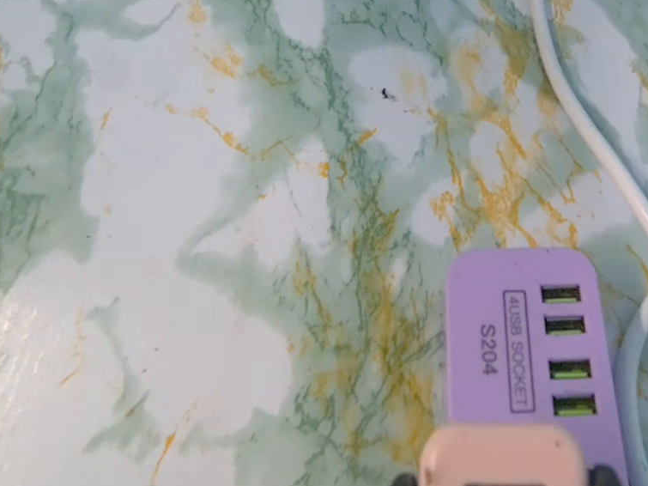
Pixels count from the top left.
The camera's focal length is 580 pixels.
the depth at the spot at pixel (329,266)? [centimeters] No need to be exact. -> Approximately 22 centimeters.
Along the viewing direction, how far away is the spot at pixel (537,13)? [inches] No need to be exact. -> About 10 inches from the camera.
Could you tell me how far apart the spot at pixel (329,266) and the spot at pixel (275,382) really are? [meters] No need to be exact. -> Around 0.04 meters, point to point.
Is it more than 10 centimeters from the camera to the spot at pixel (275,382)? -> yes
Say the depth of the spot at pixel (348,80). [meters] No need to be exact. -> It's 0.26 meters away.
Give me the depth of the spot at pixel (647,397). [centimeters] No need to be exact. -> 19 centimeters or so.
